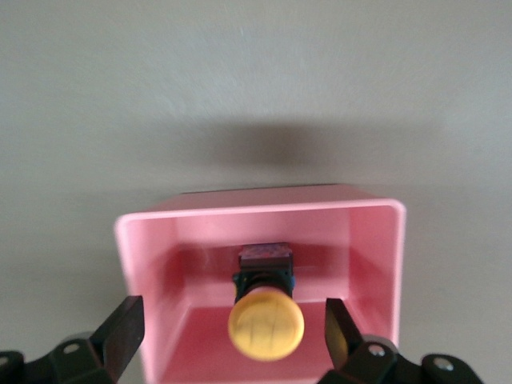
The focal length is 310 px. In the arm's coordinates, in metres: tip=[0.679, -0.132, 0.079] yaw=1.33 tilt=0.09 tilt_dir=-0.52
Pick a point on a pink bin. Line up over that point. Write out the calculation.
Pink bin: at (180, 247)
Going straight down, the gripper lands at: (237, 305)
Gap right in the image ≈ -0.050 m
Gap up in the image ≈ 0.003 m
Image right, in the arm's axes = (cos(yaw), sin(yaw)) = (cos(1.33), sin(1.33)) = (0.238, 0.971)
Image up, in the arm's axes = (-sin(yaw), cos(yaw)) = (-0.971, 0.238)
Move = gap right × image right + gap up × image up = -0.050 × (0.238, 0.971) + 0.003 × (-0.971, 0.238) = (-0.015, -0.048) m
Target = tip + move = (0.679, -0.132) + (-0.015, -0.048) = (0.664, -0.180) m
Distance to move = √((-0.015)² + (-0.048)²) = 0.050 m
Lined up already (within 0.02 m)? 0.050 ≥ 0.02, so no
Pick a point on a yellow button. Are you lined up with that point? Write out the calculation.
Yellow button: at (266, 323)
Going straight down, the gripper lands at: (237, 305)
Gap right in the image ≈ 0.015 m
Gap up in the image ≈ -0.005 m
Image right, in the arm's axes = (cos(yaw), sin(yaw)) = (cos(1.33), sin(1.33)) = (0.238, 0.971)
Image up, in the arm's axes = (-sin(yaw), cos(yaw)) = (-0.971, 0.238)
Move = gap right × image right + gap up × image up = 0.015 × (0.238, 0.971) + (-0.005) × (-0.971, 0.238) = (0.008, 0.013) m
Target = tip + move = (0.679, -0.132) + (0.008, 0.013) = (0.687, -0.119) m
Distance to move = √(0.008² + 0.013²) = 0.015 m
Lined up (within 0.02 m)? 0.015 < 0.02, so yes
